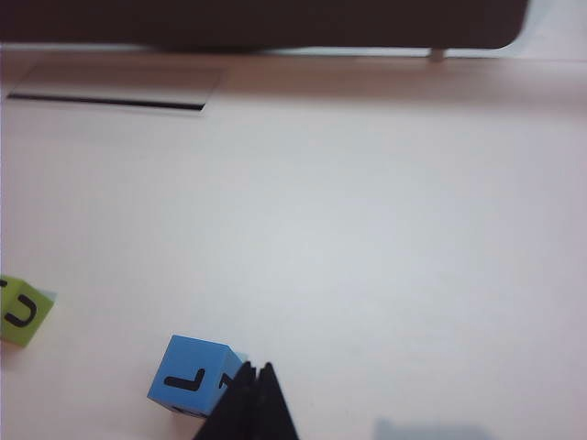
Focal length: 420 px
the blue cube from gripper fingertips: 25 centimeters
